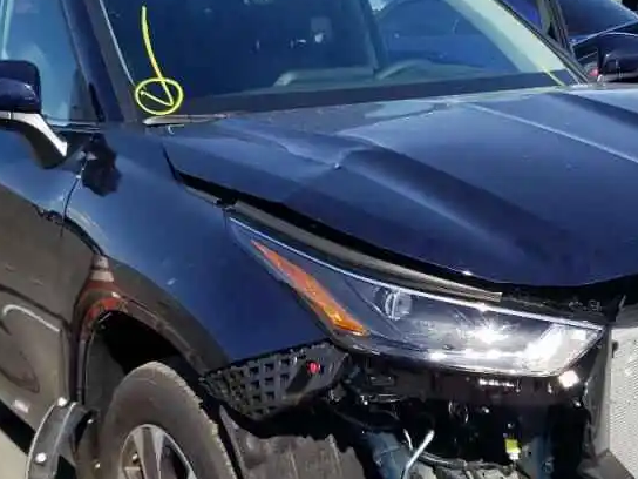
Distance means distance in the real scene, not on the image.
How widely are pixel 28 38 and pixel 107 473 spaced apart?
142 centimetres

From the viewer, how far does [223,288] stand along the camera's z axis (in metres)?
2.70

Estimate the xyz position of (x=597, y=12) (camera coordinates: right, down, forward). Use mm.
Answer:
(2653, -2157, 11672)

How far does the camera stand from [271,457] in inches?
104

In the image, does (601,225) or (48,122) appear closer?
(601,225)

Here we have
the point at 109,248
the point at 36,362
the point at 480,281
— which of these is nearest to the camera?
the point at 480,281

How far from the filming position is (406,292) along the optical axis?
2445 millimetres

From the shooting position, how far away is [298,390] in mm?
2462

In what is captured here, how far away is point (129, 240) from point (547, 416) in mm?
1134

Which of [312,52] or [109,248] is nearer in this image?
[109,248]

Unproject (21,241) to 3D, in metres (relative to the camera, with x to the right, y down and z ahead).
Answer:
(-0.89, 0.01, 3.61)

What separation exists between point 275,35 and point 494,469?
5.56ft

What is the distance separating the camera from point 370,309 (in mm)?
2450

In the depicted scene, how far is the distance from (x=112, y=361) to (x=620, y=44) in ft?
7.11

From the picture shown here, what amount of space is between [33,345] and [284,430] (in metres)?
1.29

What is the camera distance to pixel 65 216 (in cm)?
334

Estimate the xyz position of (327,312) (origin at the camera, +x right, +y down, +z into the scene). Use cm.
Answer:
(2, 15, 247)

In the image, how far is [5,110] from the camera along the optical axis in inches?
133

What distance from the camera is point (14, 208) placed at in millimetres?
3635

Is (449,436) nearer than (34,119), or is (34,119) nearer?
(449,436)

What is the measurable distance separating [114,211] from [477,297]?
3.63 feet

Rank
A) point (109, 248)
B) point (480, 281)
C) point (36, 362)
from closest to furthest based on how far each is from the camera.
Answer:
point (480, 281) → point (109, 248) → point (36, 362)

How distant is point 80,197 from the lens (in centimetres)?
328
